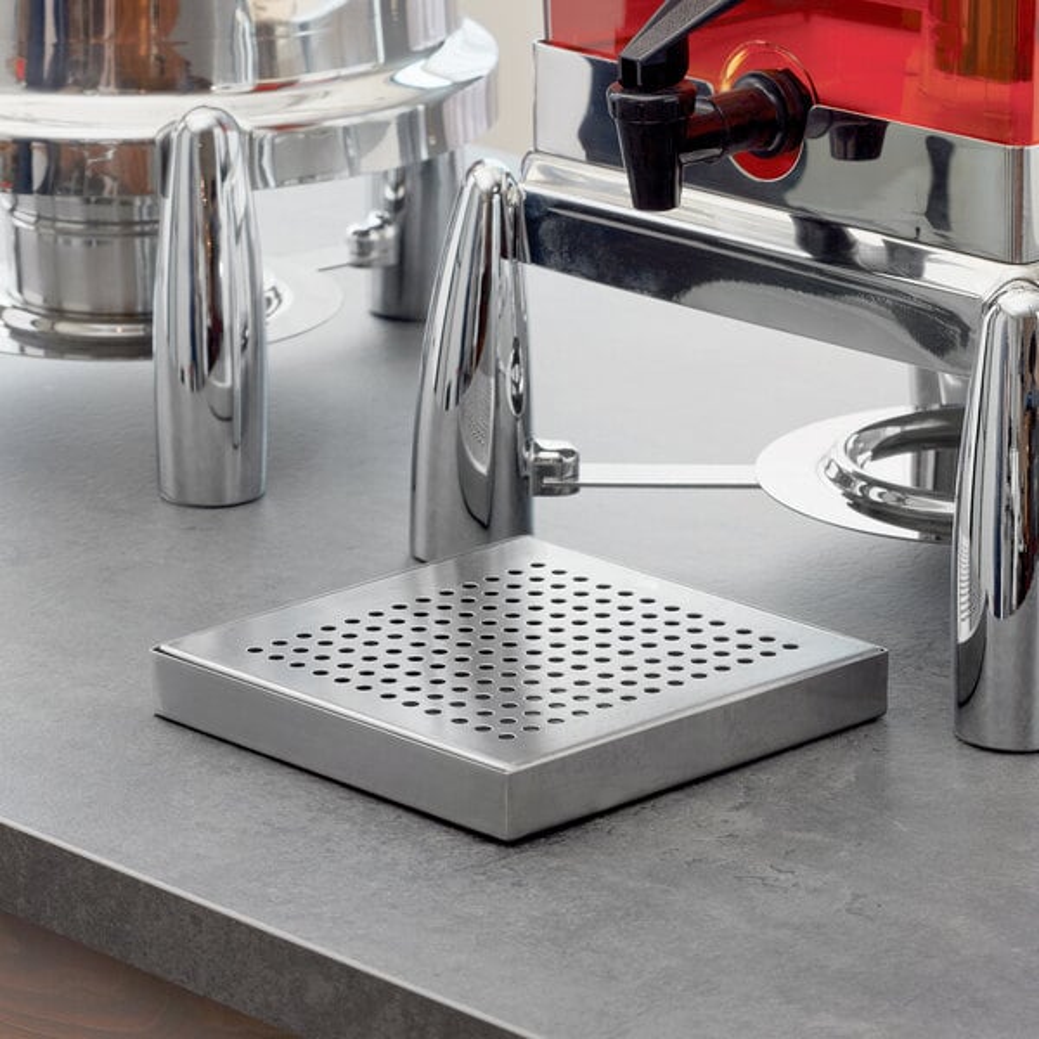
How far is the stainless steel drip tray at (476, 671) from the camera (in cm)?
156.5
